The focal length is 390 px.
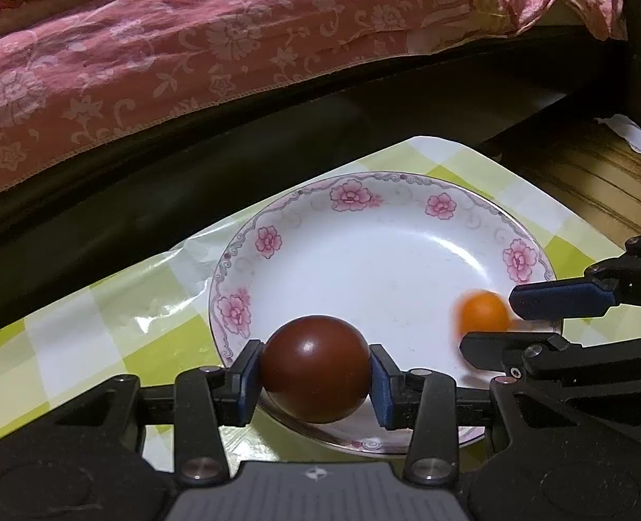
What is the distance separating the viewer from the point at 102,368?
0.192m

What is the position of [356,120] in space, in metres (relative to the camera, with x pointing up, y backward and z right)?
(0.130, -0.347, 0.034)

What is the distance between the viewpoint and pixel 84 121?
20.6 cm

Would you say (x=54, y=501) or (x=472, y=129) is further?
(x=472, y=129)

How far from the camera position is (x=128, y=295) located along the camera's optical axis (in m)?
0.223

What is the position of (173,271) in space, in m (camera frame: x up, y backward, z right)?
(-0.007, -0.235, -0.093)

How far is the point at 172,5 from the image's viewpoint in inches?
8.62

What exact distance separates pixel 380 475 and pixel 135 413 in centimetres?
5.6

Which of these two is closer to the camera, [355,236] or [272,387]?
[272,387]

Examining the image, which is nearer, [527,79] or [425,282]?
[425,282]

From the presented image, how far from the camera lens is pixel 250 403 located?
108 mm

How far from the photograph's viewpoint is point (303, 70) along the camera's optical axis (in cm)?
29.5

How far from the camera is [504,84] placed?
0.489 m

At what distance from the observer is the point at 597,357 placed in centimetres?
9.2

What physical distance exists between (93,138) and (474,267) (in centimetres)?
25.5

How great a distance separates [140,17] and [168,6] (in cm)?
2.2

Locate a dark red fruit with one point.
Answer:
(316, 368)

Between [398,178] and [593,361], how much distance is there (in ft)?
0.590
